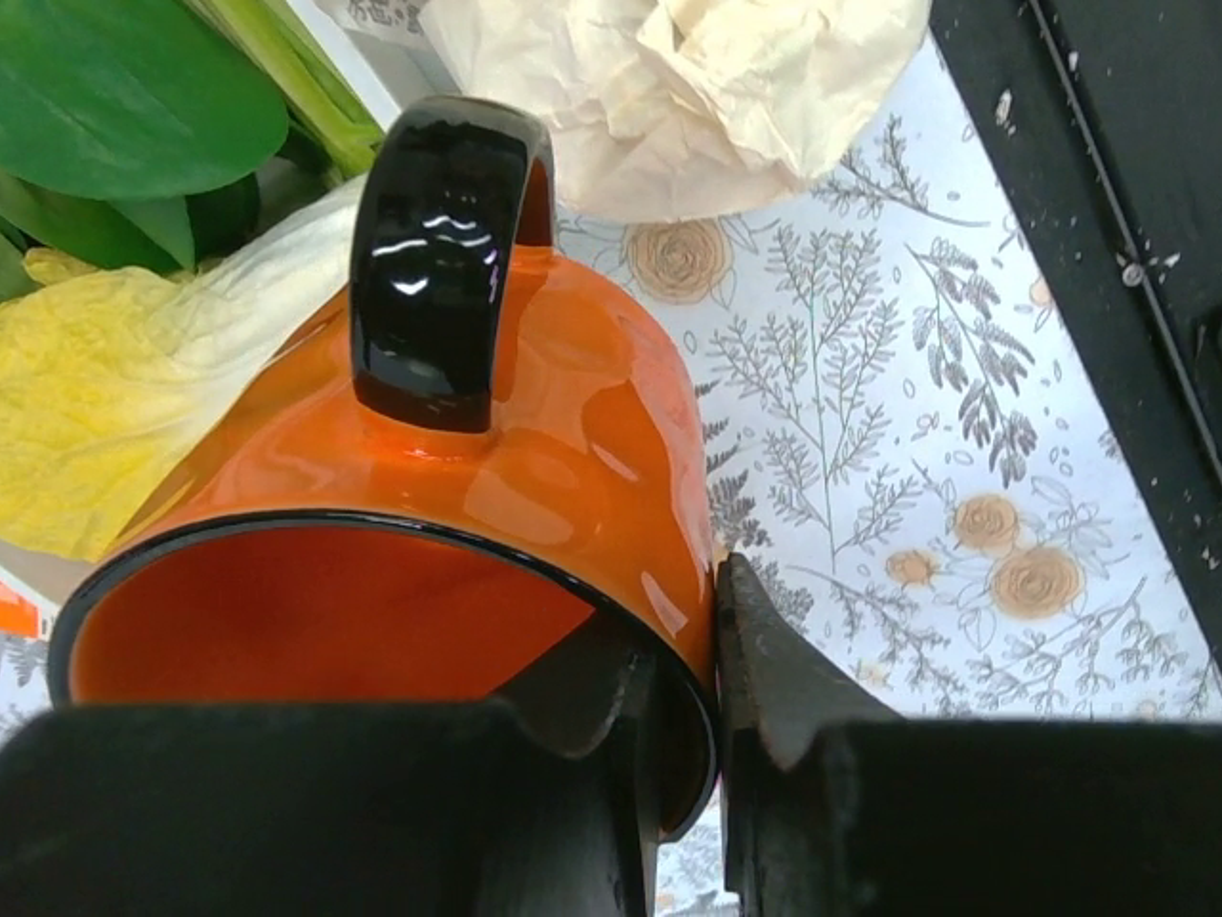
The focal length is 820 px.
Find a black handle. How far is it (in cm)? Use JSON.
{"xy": [443, 247], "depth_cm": 8.2}
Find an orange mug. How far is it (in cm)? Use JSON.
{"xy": [539, 419], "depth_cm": 10.5}
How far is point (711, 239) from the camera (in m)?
0.311
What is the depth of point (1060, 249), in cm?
30.1
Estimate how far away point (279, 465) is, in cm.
9.1
